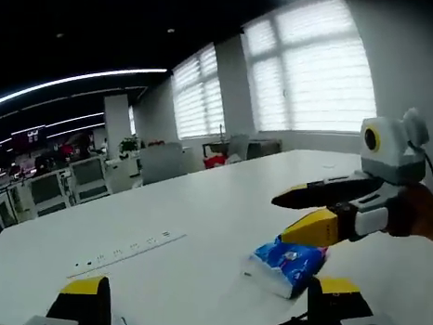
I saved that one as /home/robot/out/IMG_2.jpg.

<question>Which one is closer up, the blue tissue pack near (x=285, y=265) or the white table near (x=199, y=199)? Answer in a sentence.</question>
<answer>When the blue tissue pack near (x=285, y=265) and the white table near (x=199, y=199) are compared by distance to the camera, the closer is the blue tissue pack.</answer>
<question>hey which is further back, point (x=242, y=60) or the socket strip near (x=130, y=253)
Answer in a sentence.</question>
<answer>Between point (x=242, y=60) and the socket strip near (x=130, y=253), the object deeper in the scene is point (x=242, y=60).</answer>
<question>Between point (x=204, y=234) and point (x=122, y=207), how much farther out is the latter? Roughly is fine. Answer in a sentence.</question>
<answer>Measured from the camera, point (x=122, y=207) sits behind point (x=204, y=234) by 239 mm.</answer>
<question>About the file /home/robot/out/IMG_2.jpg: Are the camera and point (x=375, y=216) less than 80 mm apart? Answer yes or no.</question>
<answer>no</answer>
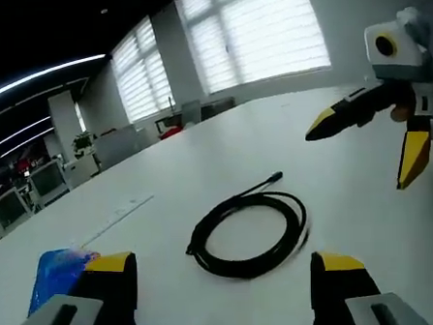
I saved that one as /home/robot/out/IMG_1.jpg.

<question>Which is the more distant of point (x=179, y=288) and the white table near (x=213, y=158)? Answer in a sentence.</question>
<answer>In terms of distance to the camera, between point (x=179, y=288) and the white table near (x=213, y=158) the larger belongs to the white table near (x=213, y=158).</answer>
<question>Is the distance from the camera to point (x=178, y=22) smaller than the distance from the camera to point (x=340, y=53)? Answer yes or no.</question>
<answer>no</answer>
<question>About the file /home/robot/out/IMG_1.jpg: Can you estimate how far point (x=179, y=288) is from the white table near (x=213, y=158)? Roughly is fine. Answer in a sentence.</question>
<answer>The white table near (x=213, y=158) and point (x=179, y=288) are 391 mm apart.</answer>
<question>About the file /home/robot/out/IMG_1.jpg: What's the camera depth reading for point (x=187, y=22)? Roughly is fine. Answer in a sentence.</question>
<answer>The depth at point (x=187, y=22) is 2443 mm.</answer>
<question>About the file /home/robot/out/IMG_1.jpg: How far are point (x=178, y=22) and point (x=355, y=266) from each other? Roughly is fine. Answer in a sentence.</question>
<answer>The real-world distance between point (x=178, y=22) and point (x=355, y=266) is approximately 3311 mm.</answer>
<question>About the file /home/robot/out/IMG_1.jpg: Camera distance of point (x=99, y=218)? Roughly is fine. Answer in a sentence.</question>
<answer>Point (x=99, y=218) lies at roughly 391 mm from the camera.</answer>
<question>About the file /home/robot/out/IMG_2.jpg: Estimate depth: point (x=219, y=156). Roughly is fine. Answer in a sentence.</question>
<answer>The estimated depth of point (x=219, y=156) from the camera is 2608 mm.</answer>
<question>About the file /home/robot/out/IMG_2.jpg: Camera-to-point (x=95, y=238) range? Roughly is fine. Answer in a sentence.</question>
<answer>The camera sees point (x=95, y=238) at a depth of 433 mm.</answer>
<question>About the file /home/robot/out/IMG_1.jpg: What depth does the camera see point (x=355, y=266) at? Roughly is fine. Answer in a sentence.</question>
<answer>The camera is separated from point (x=355, y=266) by 72 mm.</answer>
